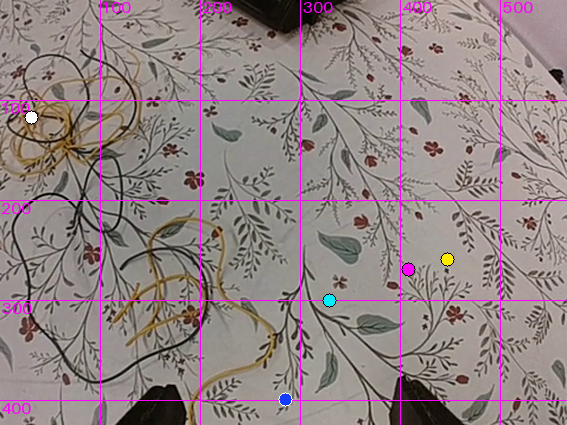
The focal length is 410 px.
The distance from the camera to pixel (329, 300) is twenty-seven centimetres.
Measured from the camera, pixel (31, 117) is thirty-two centimetres away.
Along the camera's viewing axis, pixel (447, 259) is twenty-eight centimetres out.
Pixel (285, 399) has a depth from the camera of twenty-four centimetres.
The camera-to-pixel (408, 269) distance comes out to twenty-eight centimetres.
